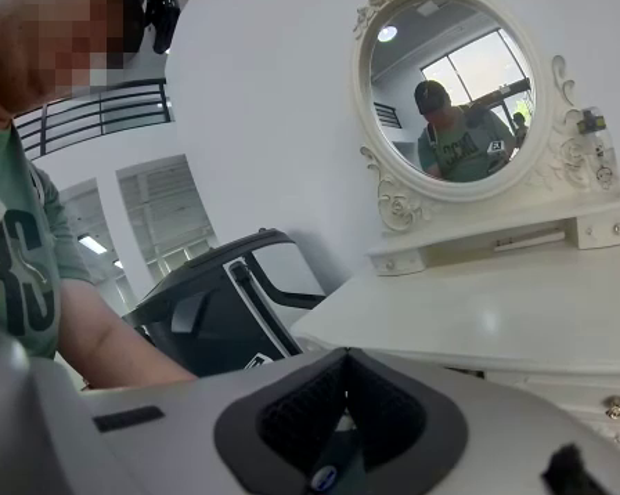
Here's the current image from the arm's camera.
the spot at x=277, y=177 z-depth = 1.08 meters.
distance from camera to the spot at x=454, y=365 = 0.23 meters.
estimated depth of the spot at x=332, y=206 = 0.87 meters.
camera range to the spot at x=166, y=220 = 4.15 meters.
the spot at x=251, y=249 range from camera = 0.75 meters.
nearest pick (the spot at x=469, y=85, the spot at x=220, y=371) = The spot at x=469, y=85.
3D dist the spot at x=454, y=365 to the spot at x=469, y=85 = 0.65 meters.
